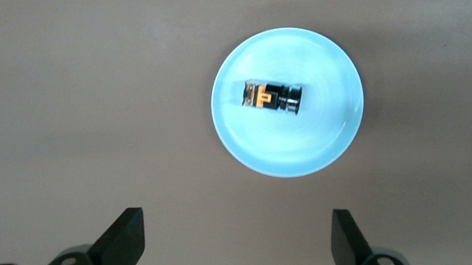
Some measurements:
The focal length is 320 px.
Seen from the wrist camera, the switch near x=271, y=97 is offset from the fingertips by 0.026 meters to the right.
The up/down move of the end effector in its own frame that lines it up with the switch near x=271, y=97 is 0.054 meters up.
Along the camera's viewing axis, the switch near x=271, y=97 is 0.368 meters out.
